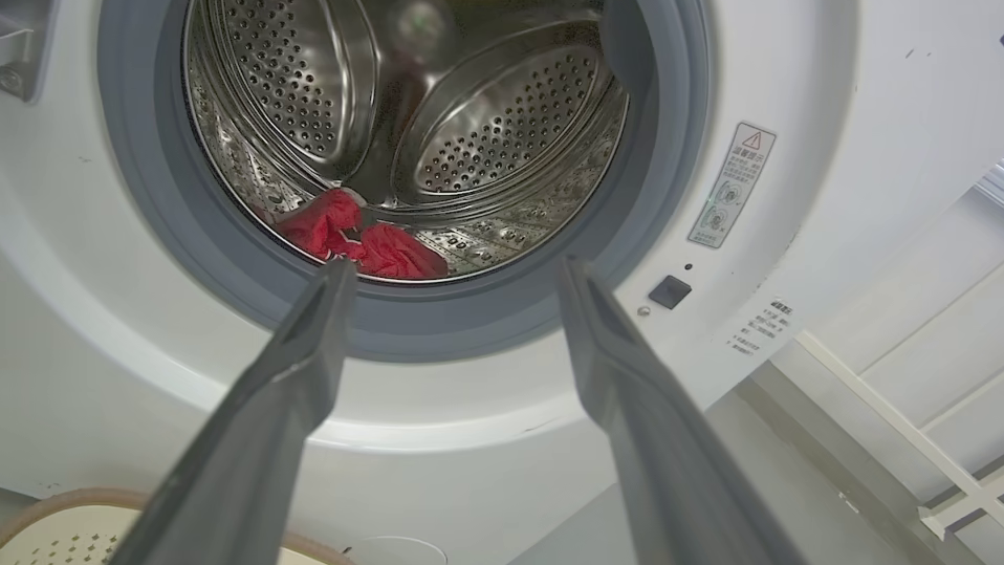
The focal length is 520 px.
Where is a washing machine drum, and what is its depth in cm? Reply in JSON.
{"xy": [407, 59], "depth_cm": 64.6}
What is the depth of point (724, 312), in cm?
35.5
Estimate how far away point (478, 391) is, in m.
0.41
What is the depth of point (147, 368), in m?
0.36
